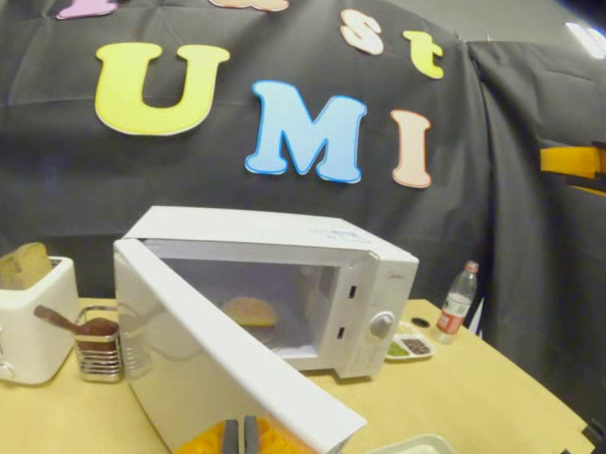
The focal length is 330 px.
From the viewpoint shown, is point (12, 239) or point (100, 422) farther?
point (12, 239)

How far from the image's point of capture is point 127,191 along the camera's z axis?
0.68m

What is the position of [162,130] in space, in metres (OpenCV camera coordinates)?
(-0.331, -0.286, 0.709)

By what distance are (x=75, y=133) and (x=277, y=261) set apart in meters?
0.62

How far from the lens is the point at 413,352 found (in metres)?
0.64

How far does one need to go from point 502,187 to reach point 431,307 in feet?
2.01

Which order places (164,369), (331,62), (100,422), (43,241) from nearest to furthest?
(164,369) < (100,422) < (43,241) < (331,62)

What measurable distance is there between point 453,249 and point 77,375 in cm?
124.4

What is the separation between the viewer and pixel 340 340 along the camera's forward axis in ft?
1.66

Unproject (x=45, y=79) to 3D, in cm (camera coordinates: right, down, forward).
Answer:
(-60.4, -48.0, 52.9)

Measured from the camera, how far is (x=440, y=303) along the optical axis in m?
1.15

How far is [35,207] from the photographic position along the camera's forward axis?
1.843 ft

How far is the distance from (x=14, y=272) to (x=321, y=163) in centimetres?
81.5

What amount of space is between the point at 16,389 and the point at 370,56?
138.1cm

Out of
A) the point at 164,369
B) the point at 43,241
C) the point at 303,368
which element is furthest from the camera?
the point at 43,241

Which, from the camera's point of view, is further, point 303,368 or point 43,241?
point 43,241

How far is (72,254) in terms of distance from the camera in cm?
62.0

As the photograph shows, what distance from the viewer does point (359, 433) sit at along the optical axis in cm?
37.9

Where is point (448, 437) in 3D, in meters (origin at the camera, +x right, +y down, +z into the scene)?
(0.266, 0.367, 0.377)

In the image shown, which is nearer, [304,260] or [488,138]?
[304,260]

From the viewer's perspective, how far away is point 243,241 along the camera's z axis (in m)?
0.41

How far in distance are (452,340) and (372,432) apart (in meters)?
0.44

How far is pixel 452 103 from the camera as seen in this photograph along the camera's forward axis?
111.6 cm
